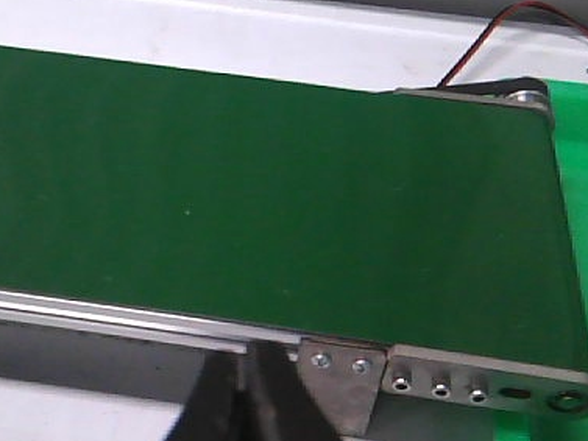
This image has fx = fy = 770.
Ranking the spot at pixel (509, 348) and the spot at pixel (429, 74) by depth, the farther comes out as the spot at pixel (429, 74).
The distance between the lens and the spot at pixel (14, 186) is 0.327 meters.
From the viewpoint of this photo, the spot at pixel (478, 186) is 0.352 meters away.
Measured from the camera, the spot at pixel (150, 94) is 0.374 meters away.
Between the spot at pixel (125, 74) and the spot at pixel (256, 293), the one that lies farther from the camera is the spot at pixel (125, 74).
